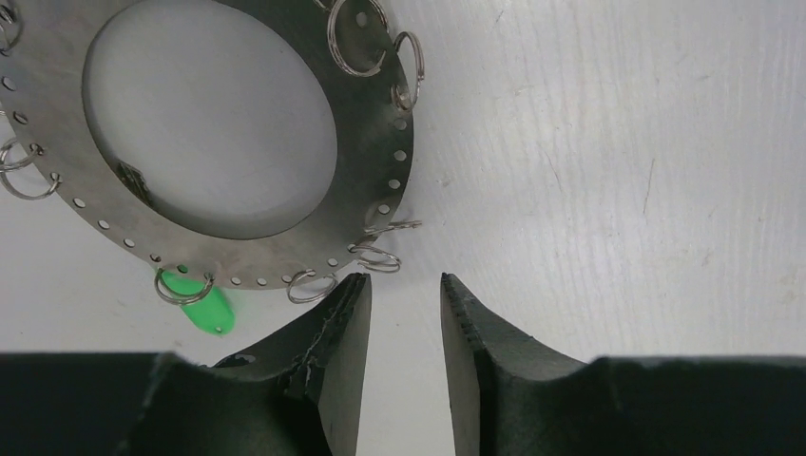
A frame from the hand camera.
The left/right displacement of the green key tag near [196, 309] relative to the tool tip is 106mm left.
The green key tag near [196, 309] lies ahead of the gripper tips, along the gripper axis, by 20mm.
